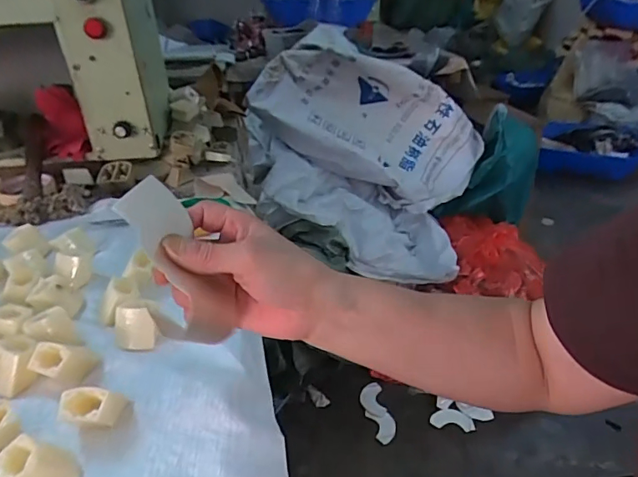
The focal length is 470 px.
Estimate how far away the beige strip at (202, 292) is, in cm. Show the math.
Edge pixels: (128, 190), (216, 343)
Physical span: about 11.5 cm
Apparent span = sqrt((216 - 128)^2 + (343 - 190)^2) = 177 px
Depth = focal length * physical span / apparent span = 470 * 11.5 / 177 = 30.5 cm
